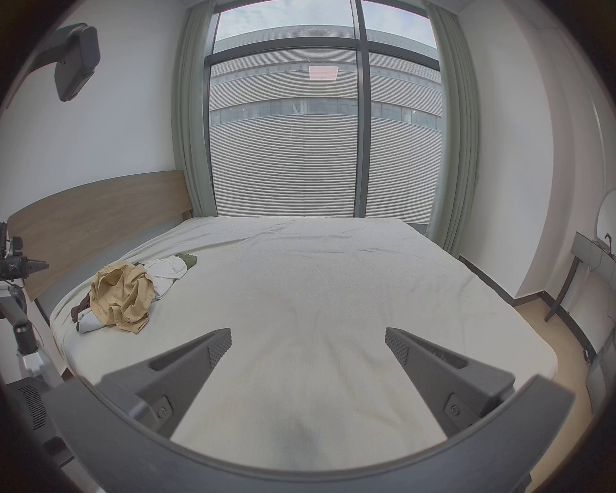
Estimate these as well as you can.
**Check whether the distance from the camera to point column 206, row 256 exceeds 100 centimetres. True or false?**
False.

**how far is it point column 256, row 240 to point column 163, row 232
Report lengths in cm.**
Close to 97.0 centimetres.

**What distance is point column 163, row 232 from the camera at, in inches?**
44.4 inches or so.

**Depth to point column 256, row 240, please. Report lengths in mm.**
That's 891 millimetres.

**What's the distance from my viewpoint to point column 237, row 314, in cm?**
Roughly 42.1 centimetres from the viewpoint.

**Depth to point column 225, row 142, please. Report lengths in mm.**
Roughly 1295 millimetres.

